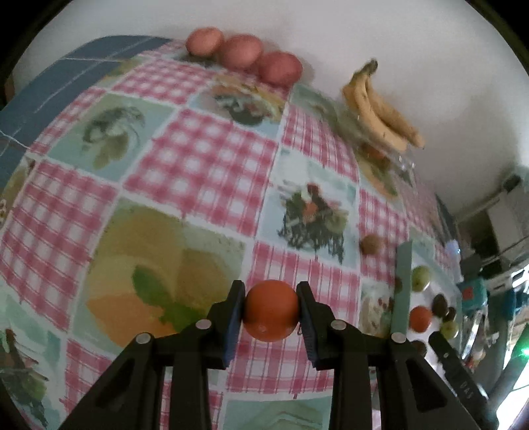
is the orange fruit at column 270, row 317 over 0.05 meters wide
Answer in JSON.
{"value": false}

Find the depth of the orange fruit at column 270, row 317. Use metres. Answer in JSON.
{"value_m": 0.092}

